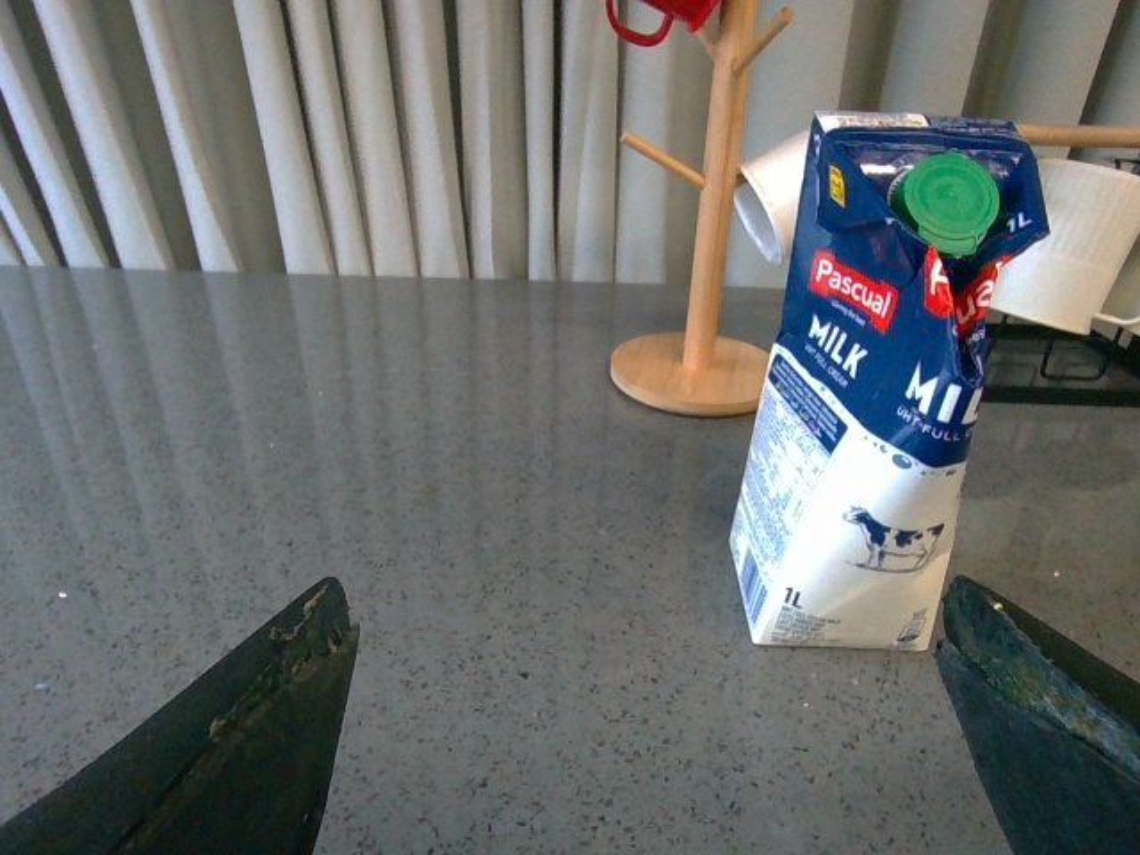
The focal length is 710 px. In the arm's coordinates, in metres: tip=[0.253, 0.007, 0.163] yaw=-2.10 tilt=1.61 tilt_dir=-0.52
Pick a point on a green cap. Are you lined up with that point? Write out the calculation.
Green cap: at (948, 196)
Spot straight below the gripper: below the image
Offset right in the image: about 0.107 m
Offset up in the image: about 0.148 m
Image right, in the arm's axes = (cos(yaw), sin(yaw)) = (cos(-2.10), sin(-2.10)) = (-0.505, -0.863)
Image up, in the arm's axes = (-sin(yaw), cos(yaw)) = (0.863, -0.505)
Move = offset right * image right + offset up * image up = 0.107 * (-0.505, -0.863) + 0.148 * (0.863, -0.505) = (0.074, -0.167) m
Goal = tip + move = (0.253, 0.007) + (0.074, -0.167) = (0.327, -0.160) m
Distance to move = sqrt(0.074^2 + (-0.167)^2) = 0.183 m
Lined up (within 0.02 m)? 0.183 >= 0.02, so no
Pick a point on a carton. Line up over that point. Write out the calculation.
Carton: at (845, 524)
Spot straight below the gripper: below the image
Offset right in the image: about 0.091 m
Offset up in the image: about 0.128 m
Image right, in the arm's axes = (cos(yaw), sin(yaw)) = (cos(-2.10), sin(-2.10)) = (-0.505, -0.863)
Image up, in the arm's axes = (-sin(yaw), cos(yaw)) = (0.863, -0.505)
Move = offset right * image right + offset up * image up = 0.091 * (-0.505, -0.863) + 0.128 * (0.863, -0.505) = (0.065, -0.143) m
Goal = tip + move = (0.253, 0.007) + (0.065, -0.143) = (0.318, -0.136) m
Distance to move = sqrt(0.065^2 + (-0.143)^2) = 0.157 m
Lined up before moving (within 0.02 m)? 0.157 >= 0.02, so no
